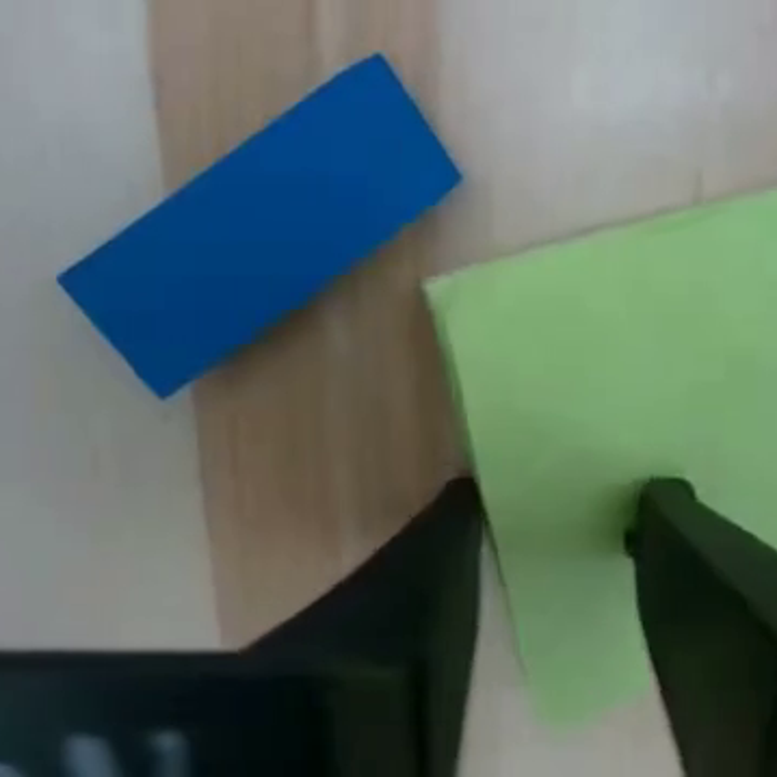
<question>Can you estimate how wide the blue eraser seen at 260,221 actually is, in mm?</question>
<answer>18 millimetres</answer>
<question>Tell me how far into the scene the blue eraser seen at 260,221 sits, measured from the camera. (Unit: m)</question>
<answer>0.079 metres</answer>
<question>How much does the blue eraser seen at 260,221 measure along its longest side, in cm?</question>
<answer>4.4 centimetres</answer>
